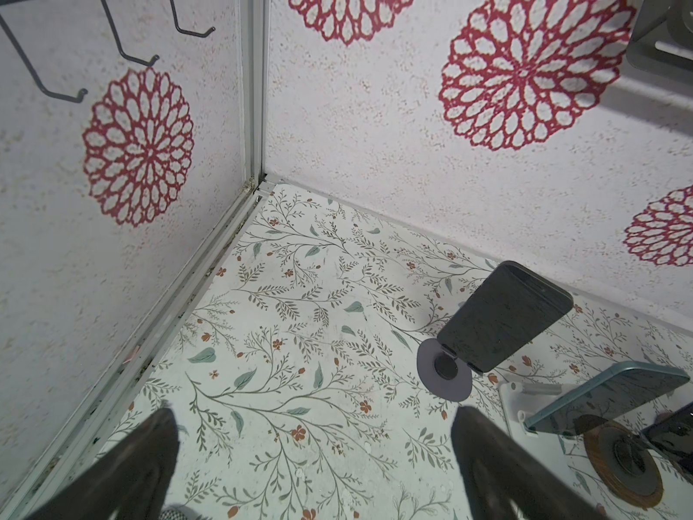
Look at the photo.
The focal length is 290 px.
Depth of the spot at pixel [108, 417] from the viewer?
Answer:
314 mm
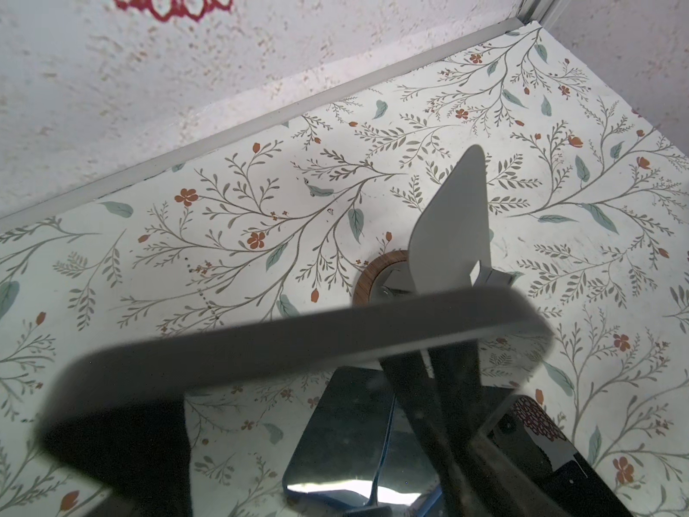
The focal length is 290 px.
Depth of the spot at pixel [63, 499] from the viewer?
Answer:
172 mm
